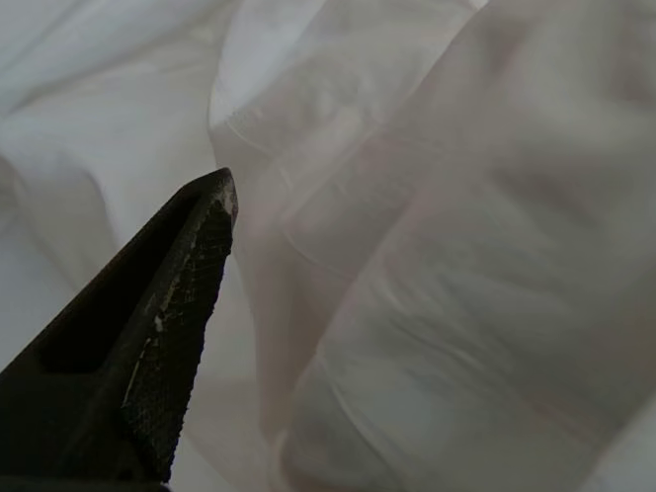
What distance separates the surface at (216, 428) from the camera?
[a] 49.5 cm
[b] 29.4 cm
Answer:
b
What distance separates the surface at (25, 322) from the camera?
[a] 18.4 cm
[b] 35.1 cm
Answer:
b
What distance separates the surface at (53, 149) from the camera?
[a] 25.3 cm
[b] 43.9 cm
[c] 14.6 cm
Answer:
b
